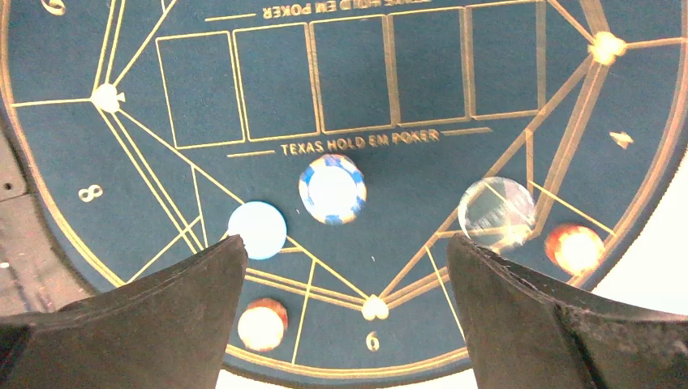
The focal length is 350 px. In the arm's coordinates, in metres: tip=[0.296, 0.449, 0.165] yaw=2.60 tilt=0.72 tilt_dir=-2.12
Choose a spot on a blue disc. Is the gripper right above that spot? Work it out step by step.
Blue disc: pixel (257, 229)
Where the gripper would land: (345, 191)
Gap right in the picture ~ -0.076 m
Gap up in the picture ~ -0.032 m
Picture right, in the arm's axes = (cos(yaw), sin(yaw)) = (cos(2.60), sin(2.60)) = (-0.857, 0.516)
Picture up, in the arm's axes = (-sin(yaw), cos(yaw)) = (-0.516, -0.857)
Move = gap right * picture right + gap up * picture up = -0.076 * (-0.857, 0.516) + (-0.032) * (-0.516, -0.857) = (0.082, -0.012) m
Target = tip + move = (0.296, 0.449) + (0.082, -0.012) = (0.378, 0.437) m
Distance to move = sqrt(0.082**2 + (-0.012)**2) = 0.083 m
Lined up (within 0.02 m)? 0.083 >= 0.02, so no
